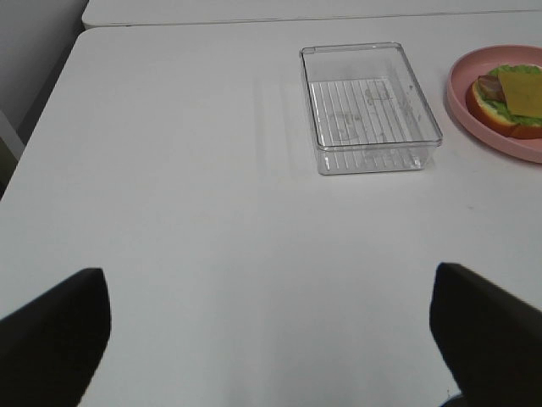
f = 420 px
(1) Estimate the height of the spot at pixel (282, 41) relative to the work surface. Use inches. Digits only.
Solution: 0
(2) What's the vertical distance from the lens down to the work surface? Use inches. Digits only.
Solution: 14
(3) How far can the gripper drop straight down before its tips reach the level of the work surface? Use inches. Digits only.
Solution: 9
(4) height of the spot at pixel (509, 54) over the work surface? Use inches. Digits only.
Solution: 1
